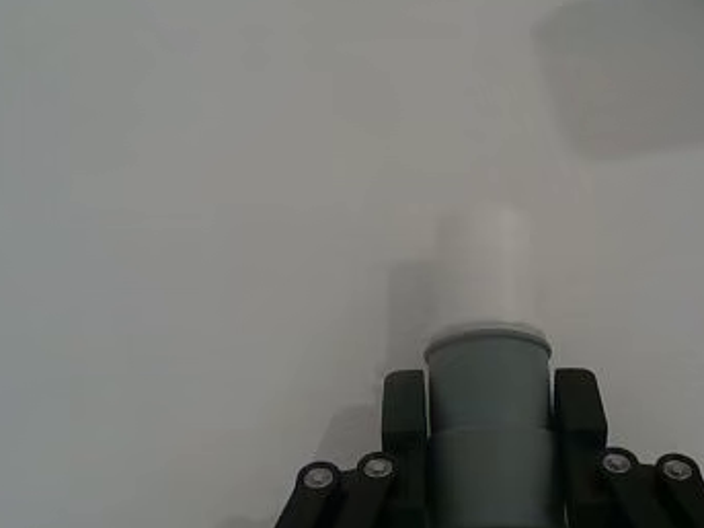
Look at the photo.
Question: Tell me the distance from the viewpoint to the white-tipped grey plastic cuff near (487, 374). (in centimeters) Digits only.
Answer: 15.1

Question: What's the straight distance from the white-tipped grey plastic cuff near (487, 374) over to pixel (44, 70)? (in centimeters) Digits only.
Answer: 16.1

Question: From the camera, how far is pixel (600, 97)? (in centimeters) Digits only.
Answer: 20.3

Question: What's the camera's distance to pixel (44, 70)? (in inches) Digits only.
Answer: 9.5

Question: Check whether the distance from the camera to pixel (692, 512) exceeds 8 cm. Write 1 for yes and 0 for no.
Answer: 1

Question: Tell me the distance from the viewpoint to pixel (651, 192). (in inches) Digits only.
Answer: 7.4

